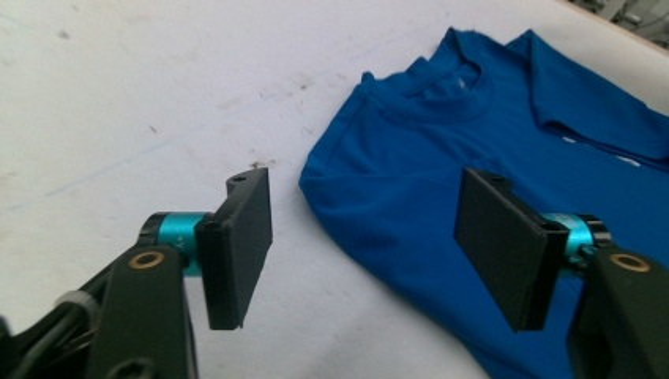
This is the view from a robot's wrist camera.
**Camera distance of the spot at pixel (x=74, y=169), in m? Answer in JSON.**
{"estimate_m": 0.155}

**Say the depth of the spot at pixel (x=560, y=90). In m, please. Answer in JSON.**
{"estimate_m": 0.290}

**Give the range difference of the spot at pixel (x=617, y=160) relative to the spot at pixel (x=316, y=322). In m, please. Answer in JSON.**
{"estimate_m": 0.109}

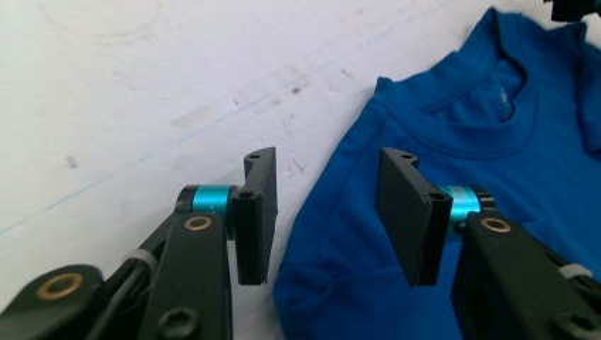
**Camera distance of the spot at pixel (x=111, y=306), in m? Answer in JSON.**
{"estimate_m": 0.053}

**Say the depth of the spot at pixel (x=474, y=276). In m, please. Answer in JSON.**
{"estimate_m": 0.064}

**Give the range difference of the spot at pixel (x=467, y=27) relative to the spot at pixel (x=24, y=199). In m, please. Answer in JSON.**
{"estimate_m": 0.113}

